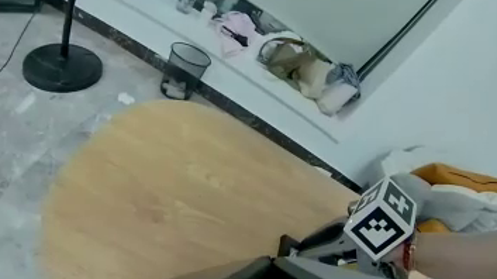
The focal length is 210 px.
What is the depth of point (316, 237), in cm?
36.8
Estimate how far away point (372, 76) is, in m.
1.246
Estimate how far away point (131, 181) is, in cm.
27.9
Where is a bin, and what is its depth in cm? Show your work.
Position in the image: (183, 71)
Edges: (163, 65), (201, 79)
Span in the image = sqrt((201 - 163)^2 + (79 - 65)^2) = 40 px
Physical span: about 21.6 cm
Depth = focal length * physical span / span in the image = 210 * 21.6 / 40 = 113.4 cm
